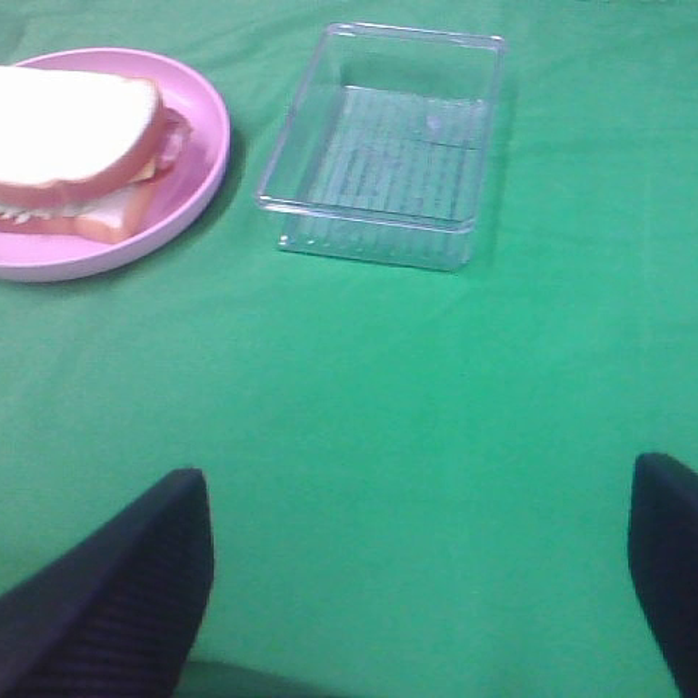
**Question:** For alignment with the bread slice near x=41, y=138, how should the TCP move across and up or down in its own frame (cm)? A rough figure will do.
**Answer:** Left: 21 cm, then up: 2 cm.

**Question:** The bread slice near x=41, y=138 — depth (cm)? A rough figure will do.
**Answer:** Approximately 44 cm.

